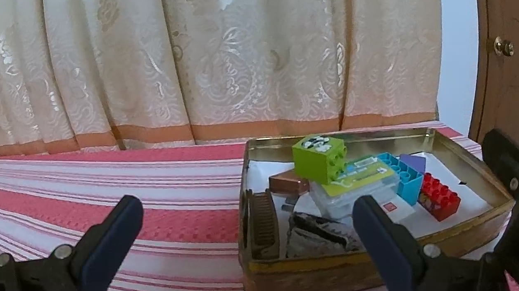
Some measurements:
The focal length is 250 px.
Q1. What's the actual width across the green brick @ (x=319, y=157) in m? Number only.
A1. 0.048

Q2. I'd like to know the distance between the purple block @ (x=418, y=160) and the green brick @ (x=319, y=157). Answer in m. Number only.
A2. 0.182

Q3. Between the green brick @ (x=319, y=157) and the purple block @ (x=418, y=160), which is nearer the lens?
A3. green brick

